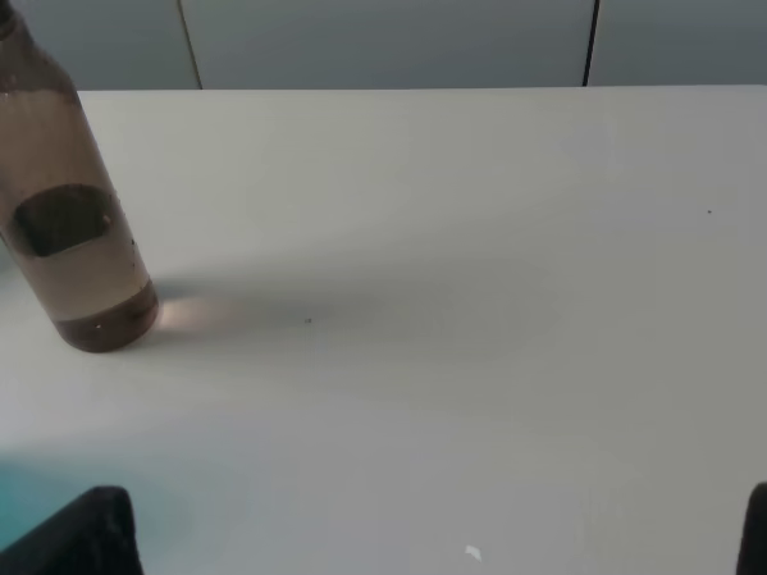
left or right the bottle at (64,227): left
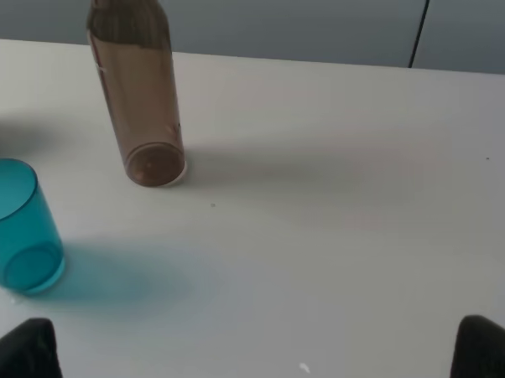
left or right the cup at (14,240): left
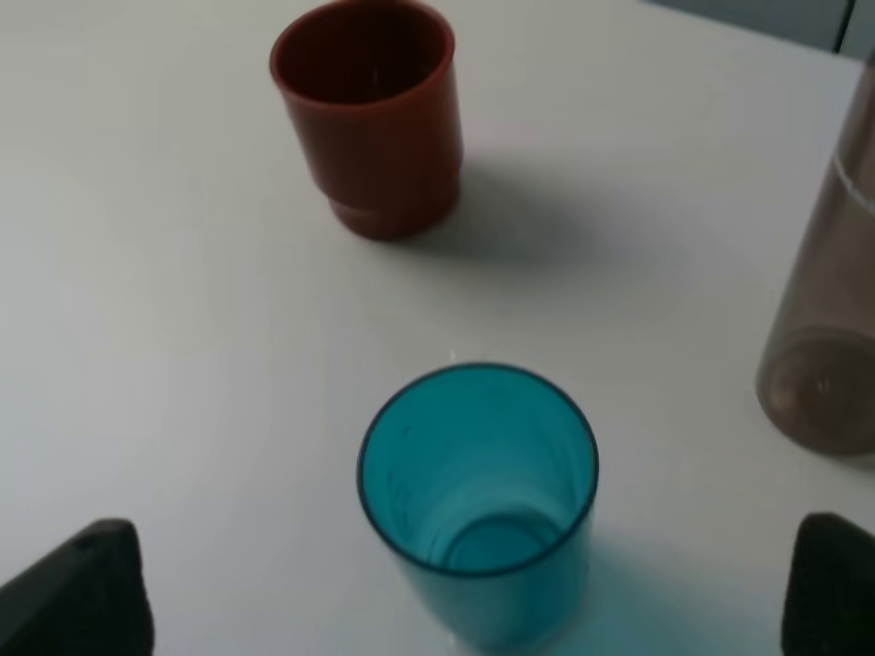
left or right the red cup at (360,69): left
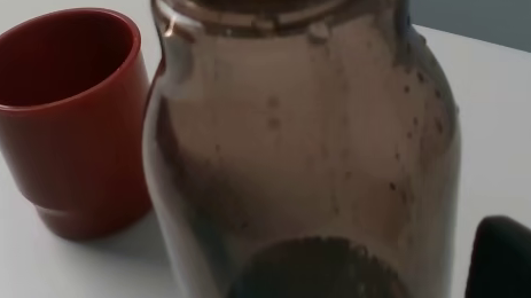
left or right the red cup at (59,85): left
